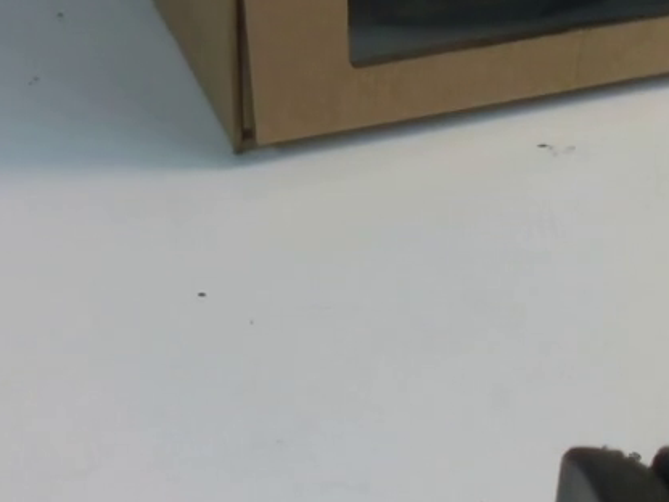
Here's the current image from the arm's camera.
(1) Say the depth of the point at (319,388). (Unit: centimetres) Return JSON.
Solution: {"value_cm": 31.5}
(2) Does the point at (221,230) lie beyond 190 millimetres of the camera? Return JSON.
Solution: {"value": true}
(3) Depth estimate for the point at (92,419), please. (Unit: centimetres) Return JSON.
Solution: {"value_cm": 30.1}
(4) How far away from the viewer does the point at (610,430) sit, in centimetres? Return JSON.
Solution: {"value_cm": 30.3}
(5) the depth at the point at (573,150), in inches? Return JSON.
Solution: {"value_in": 17.4}
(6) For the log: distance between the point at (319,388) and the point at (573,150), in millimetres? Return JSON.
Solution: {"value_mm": 189}
